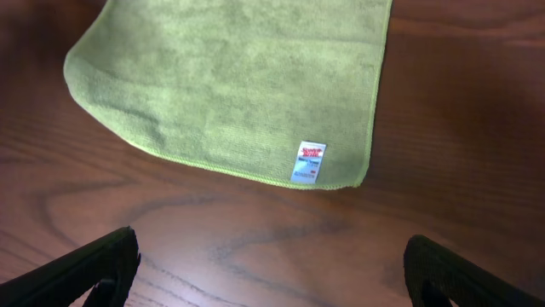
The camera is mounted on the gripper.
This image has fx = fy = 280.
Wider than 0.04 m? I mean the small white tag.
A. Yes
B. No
B.
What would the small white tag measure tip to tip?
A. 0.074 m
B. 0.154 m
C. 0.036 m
C.
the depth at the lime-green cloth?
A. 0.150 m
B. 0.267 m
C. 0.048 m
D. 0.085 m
B.
